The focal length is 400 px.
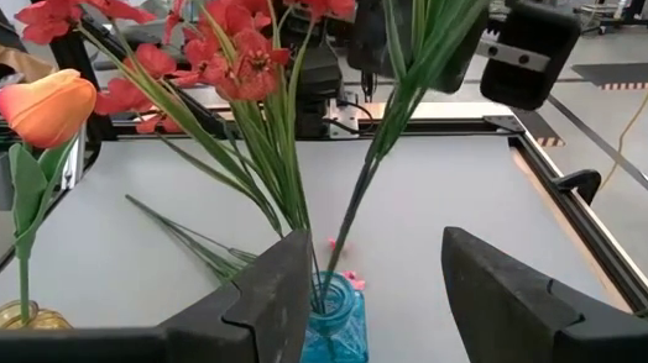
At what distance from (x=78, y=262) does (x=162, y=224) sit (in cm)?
10.5

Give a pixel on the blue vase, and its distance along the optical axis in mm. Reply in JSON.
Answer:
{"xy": [334, 324], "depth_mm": 292}

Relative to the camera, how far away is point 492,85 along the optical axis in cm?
25.1

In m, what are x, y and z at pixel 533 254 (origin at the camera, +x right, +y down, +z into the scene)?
(0.262, 0.092, 0.488)

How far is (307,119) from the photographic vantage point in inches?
27.23

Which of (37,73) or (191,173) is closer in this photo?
(191,173)

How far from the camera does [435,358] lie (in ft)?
1.261

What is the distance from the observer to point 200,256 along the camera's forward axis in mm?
498

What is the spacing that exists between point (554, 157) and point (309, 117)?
7.087 ft

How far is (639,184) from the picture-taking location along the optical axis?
2.117 metres

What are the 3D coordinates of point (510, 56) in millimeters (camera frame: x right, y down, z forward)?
(113, -76, 237)

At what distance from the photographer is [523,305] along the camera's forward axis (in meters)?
0.065

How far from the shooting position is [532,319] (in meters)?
0.063

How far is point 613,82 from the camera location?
10.376ft

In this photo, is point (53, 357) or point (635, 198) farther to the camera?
point (635, 198)

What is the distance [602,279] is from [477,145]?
30.4cm

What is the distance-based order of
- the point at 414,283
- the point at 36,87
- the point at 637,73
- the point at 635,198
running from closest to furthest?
1. the point at 36,87
2. the point at 414,283
3. the point at 635,198
4. the point at 637,73

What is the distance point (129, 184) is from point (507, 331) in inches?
25.46
